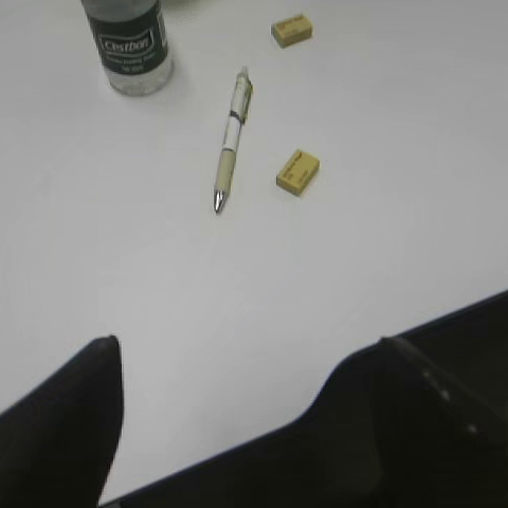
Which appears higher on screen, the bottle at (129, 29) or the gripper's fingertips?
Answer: The bottle at (129, 29)
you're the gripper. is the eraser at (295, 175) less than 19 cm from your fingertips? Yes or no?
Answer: No
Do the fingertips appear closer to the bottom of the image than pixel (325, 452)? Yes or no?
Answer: No
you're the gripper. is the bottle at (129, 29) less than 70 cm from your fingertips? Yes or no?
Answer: Yes
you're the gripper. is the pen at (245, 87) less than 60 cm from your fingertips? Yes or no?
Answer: Yes
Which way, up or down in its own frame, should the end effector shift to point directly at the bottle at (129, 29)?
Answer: Up
